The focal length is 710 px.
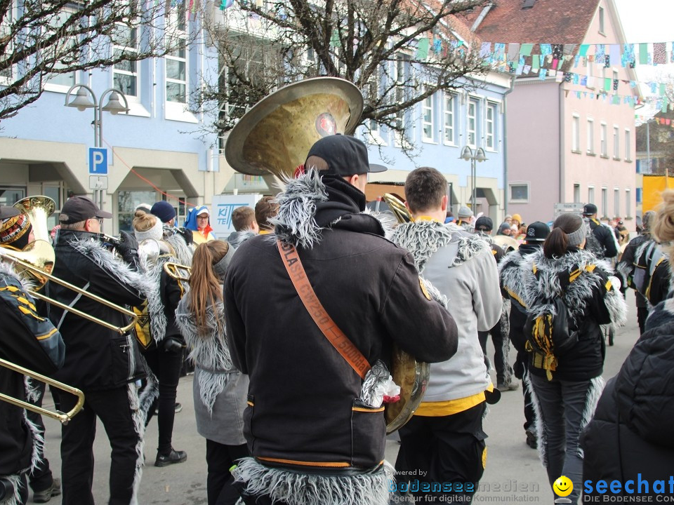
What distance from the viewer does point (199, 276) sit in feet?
14.0

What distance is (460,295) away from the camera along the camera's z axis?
3.65 meters

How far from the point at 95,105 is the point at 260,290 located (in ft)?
35.4

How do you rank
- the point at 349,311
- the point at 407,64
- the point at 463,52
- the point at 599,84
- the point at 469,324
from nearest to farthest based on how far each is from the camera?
1. the point at 349,311
2. the point at 469,324
3. the point at 463,52
4. the point at 407,64
5. the point at 599,84

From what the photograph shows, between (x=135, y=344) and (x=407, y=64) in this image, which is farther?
(x=407, y=64)

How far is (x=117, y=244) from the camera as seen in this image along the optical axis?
4.77m

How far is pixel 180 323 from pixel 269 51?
10225 millimetres

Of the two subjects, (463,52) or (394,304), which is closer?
(394,304)

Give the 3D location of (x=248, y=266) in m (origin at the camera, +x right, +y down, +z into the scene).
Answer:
(-0.31, 0.05, 2.48)

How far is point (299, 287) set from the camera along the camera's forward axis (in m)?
2.32

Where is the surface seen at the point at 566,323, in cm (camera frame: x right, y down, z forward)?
(138, 43, 428)

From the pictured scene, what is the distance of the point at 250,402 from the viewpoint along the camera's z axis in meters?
2.47

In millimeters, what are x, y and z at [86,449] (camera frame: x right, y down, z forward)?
(-1433, 1127, 4059)

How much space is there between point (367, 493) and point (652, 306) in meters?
4.79

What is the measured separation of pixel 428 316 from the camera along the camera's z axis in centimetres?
235

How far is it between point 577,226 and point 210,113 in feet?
42.6

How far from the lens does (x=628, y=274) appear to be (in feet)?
29.0

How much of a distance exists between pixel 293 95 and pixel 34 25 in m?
5.51

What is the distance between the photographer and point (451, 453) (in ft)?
11.5

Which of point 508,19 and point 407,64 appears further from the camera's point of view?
point 508,19

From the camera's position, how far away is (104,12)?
9.06m

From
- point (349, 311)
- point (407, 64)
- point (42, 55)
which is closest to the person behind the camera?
point (349, 311)

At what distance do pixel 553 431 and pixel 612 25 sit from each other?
38.3 metres
